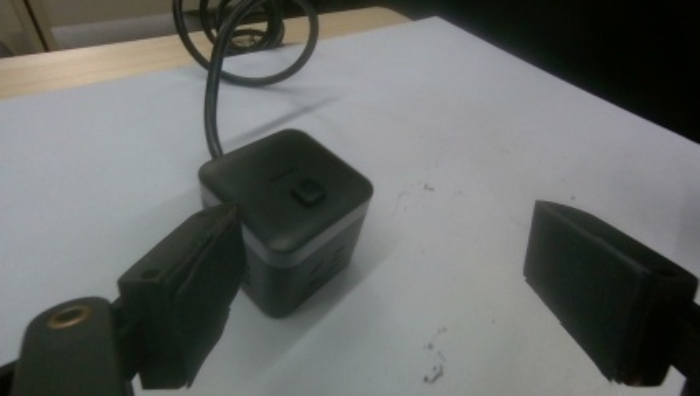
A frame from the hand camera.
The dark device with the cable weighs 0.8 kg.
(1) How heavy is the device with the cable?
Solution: The device weighs 0.8 kg.
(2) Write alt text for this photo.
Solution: Open gripper jaws near a dark cube-shaped device with a cable on a white surface.
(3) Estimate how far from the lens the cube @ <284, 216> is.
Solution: Close to 5.5 inches.
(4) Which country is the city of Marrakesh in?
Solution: Morocco
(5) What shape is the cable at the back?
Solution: The cable is curled into loops.
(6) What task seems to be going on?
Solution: Reaching to grasp an object
